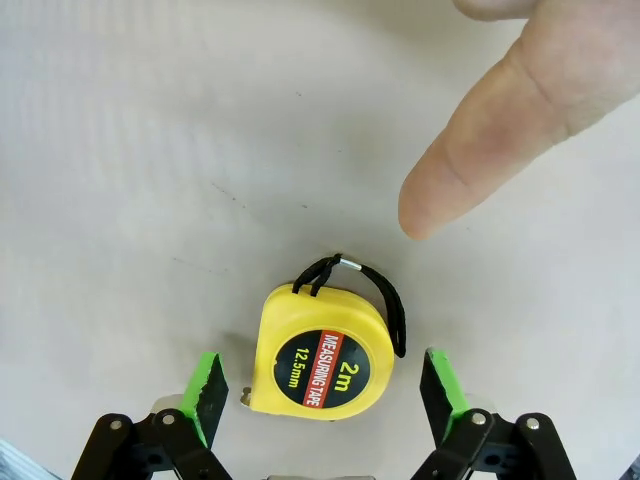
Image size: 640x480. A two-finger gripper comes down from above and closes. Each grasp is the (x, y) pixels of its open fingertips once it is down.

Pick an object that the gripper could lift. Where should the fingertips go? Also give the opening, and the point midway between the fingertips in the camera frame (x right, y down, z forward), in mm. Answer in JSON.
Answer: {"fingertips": [[231, 348], [429, 329]], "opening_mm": 89, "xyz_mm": [4, 40, 156]}

